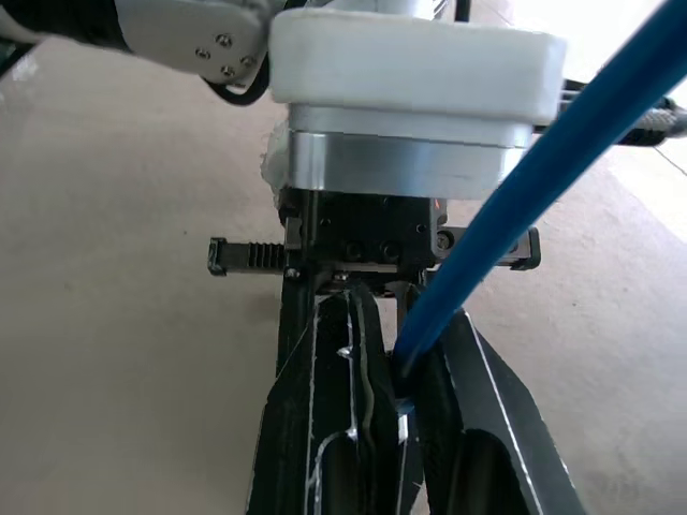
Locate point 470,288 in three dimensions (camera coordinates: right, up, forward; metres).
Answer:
(0.019, -0.004, 0.060)

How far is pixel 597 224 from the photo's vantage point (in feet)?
0.667

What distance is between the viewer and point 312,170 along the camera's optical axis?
0.087 metres

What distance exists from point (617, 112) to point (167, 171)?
0.222 metres

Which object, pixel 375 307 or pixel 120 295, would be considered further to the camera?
pixel 120 295

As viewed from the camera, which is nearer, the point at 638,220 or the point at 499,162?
the point at 499,162

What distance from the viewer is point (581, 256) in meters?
0.189

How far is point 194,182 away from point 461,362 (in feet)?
0.625

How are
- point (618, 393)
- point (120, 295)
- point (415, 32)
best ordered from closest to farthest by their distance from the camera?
point (415, 32)
point (618, 393)
point (120, 295)

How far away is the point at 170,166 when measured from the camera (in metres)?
0.230

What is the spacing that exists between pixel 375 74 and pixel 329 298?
4.2 centimetres

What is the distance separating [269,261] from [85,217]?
0.387 ft

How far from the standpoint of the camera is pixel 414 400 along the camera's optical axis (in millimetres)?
71

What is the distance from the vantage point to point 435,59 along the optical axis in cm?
6.8

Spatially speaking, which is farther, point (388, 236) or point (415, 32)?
point (388, 236)

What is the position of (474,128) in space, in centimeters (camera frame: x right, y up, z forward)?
(2.4, 2.3, 7.4)

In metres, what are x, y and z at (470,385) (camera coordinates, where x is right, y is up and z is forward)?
(0.019, -0.019, 0.062)

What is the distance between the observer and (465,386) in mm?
61

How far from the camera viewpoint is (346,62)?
7.3 centimetres

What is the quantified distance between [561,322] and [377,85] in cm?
13.6

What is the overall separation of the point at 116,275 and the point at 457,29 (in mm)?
170

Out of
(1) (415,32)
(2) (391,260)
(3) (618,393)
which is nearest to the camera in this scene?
(1) (415,32)

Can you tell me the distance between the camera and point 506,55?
0.071m
